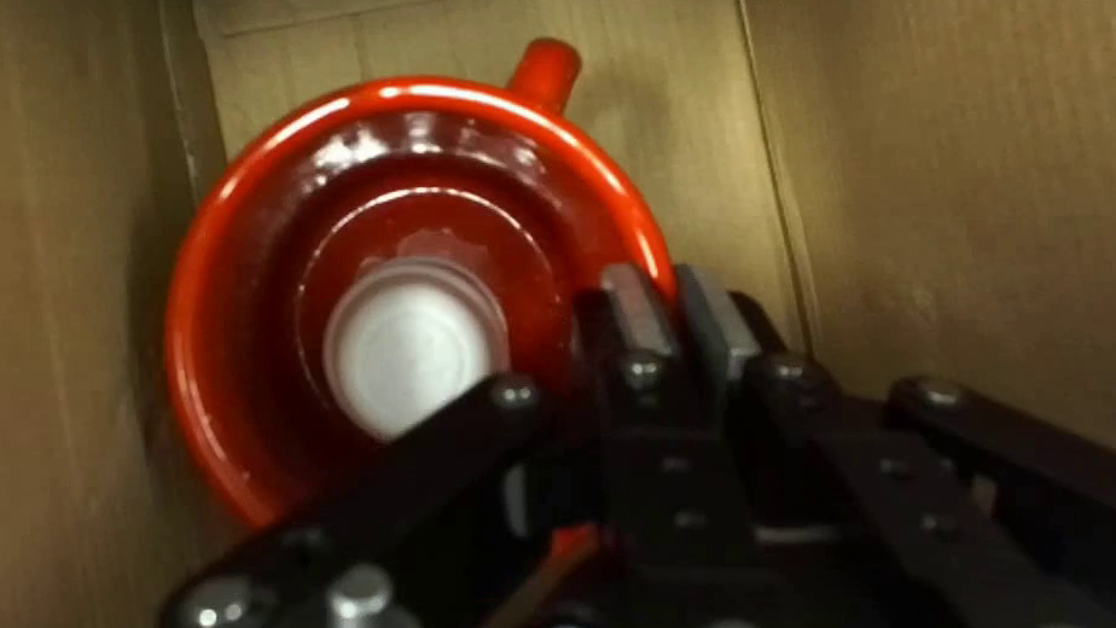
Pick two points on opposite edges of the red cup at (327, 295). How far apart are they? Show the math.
Actual span ≈ 8.6 cm
Edge pixels: (166, 366), (618, 170)
Span in the image = √((618 - 166)² + (366 - 170)²) = 493 px
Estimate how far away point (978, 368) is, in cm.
16.9
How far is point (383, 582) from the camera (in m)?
0.09
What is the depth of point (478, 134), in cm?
16.3
